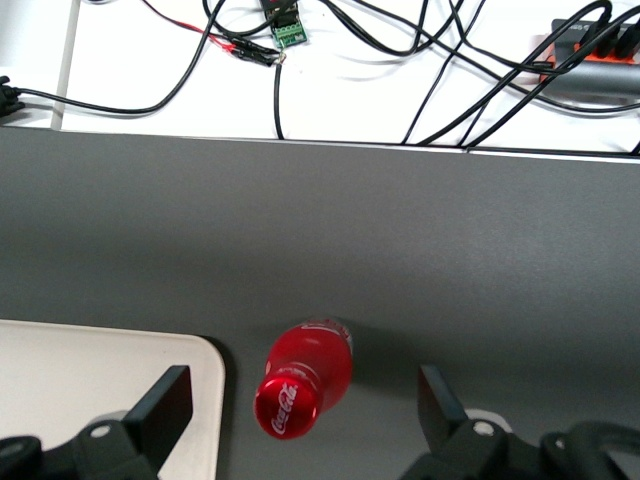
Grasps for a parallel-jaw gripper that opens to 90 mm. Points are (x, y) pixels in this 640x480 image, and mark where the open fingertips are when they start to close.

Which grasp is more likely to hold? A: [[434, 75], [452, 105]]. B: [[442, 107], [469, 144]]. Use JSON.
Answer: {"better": "B", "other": "misses"}

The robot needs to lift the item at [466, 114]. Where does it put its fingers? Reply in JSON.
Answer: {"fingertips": [[452, 109], [461, 138]]}

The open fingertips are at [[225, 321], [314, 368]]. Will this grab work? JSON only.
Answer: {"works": false, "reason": "finger_hits_object"}

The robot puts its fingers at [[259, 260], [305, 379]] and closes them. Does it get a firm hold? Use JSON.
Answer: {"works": false, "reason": "finger_hits_object"}

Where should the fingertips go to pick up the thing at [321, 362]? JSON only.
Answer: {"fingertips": [[259, 346], [348, 399]]}

